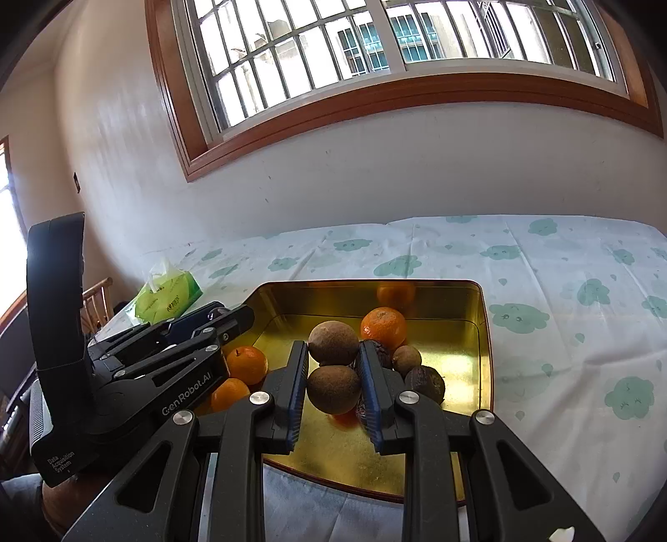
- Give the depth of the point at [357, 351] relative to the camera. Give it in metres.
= 0.117
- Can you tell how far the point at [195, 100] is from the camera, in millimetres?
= 674
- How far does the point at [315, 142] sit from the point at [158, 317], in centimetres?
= 51.5
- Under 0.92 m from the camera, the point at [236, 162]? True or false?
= True.
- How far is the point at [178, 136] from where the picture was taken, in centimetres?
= 67.4
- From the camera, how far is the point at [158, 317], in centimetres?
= 34.3
